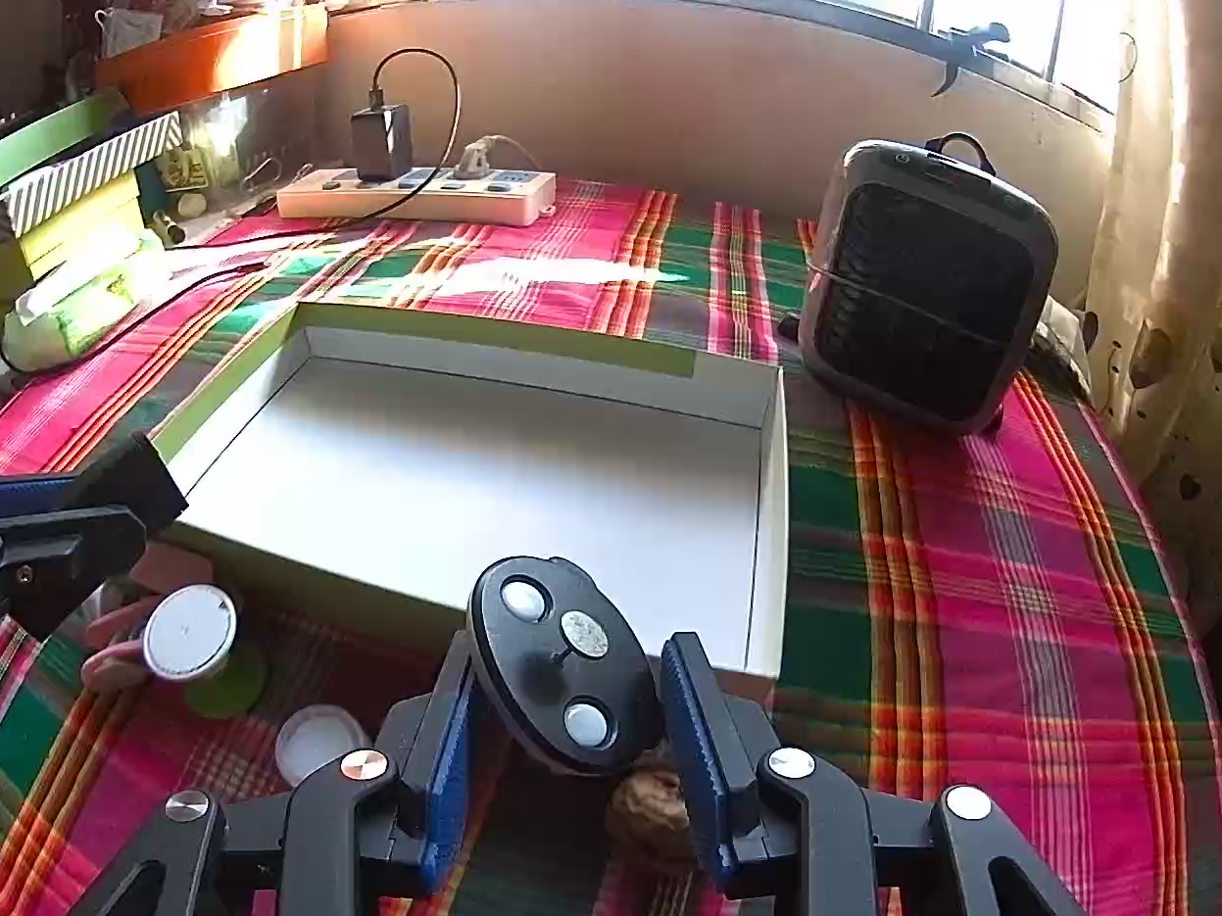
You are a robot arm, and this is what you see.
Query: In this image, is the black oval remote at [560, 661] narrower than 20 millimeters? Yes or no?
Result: No.
